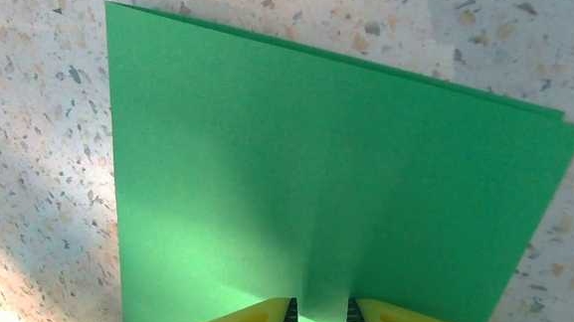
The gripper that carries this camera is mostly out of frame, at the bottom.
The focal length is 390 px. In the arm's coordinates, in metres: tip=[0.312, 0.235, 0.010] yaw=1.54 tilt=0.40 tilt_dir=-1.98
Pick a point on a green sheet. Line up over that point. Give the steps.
Green sheet: at (287, 168)
Going straight down, the gripper lands at: (326, 312)
Error right in the image: about -0.008 m
Error up in the image: about 0.037 m
Image right, in the arm's axes = (cos(yaw), sin(yaw)) = (cos(1.54), sin(1.54)) = (0.031, 1.000)
Image up, in the arm's axes = (-sin(yaw), cos(yaw)) = (-1.000, 0.031)
Move = error right * image right + error up * image up = -0.008 * (0.031, 1.000) + 0.037 * (-1.000, 0.031) = (-0.037, -0.007) m
Goal = tip + move = (0.312, 0.235) + (-0.037, -0.007) = (0.275, 0.228) m
Length of the move = sqrt((-0.037)^2 + (-0.007)^2) = 0.038 m
Lined up before moving (within 0.02 m)? 0.038 >= 0.02, so no
